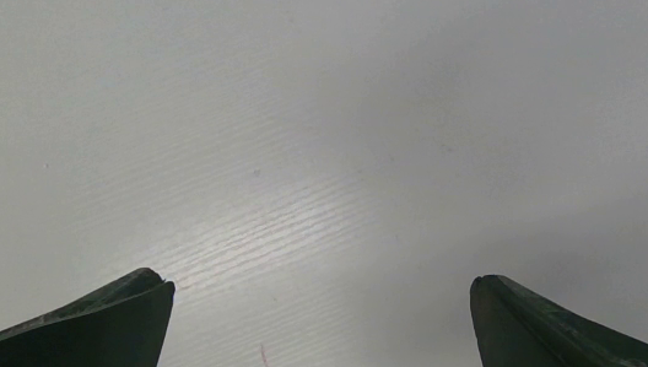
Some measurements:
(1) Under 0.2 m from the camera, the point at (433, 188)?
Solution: nope
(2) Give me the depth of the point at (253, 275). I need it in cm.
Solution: I'd estimate 33.0 cm.
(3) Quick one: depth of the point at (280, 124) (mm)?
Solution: 339 mm.
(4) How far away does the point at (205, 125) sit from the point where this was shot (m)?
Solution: Its depth is about 0.345 m.
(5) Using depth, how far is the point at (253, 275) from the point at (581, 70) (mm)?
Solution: About 234 mm apart.
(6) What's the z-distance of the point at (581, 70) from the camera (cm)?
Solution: Estimated at 31.8 cm.
